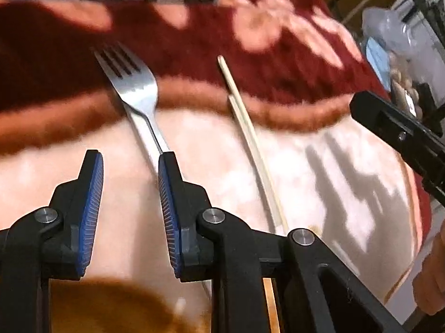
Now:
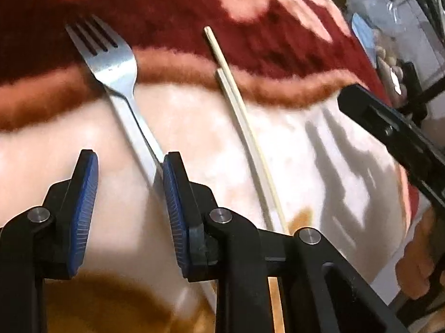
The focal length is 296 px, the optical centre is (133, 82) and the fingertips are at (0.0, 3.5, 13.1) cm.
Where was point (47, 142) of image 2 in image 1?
[72, 158]
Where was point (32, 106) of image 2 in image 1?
[59, 125]
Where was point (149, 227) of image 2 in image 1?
[159, 234]
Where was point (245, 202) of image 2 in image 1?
[253, 218]
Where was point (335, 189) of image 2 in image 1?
[337, 214]
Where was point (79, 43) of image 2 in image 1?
[106, 67]
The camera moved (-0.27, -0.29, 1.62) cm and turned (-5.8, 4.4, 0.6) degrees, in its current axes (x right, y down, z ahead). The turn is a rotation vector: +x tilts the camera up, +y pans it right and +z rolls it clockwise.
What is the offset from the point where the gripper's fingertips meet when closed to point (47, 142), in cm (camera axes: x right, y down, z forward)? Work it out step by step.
Match in image 1: (72, 158)
Lens distortion: small
Without the rotation = (72, 158) rotated by (5.8, -4.4, -0.6) degrees = (50, 129)
Shift in y = 129 − 142 = -13 px
Pixels from centre = 129 − 82 = 47 px
Depth = (focal length × move down − pixels from centre × move ahead) ÷ shift = (296 × (-0.29) − 47 × 1.62) ÷ (-13) = (-85.84 − 76.14) ÷ (-13) = -161.98 ÷ (-13) = 12.5 cm
Right of the camera ≈ -3.8 cm
Down from the camera ≈ 2.6 cm
From the fingertips = (right, down, depth) − fingertips = (-3.8, 2.6, 12.5) − (0.0, 3.5, 13.1) = (-3.8, -0.9, -0.6) cm
Between the fingers? maybe
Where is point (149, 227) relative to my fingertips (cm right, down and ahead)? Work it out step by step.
Match in image 1: (159, 234)
Lens distortion: too large to triangulate
Estimated depth ≈ 11.9 cm
Right of the camera ≈ 0.7 cm
Down from the camera ≈ 6.4 cm
From the fingertips = (right, down, depth) − fingertips = (0.7, 6.4, 11.9) − (0.0, 3.5, 13.1) = (0.7, 2.9, -1.2) cm
Between the fingers? no
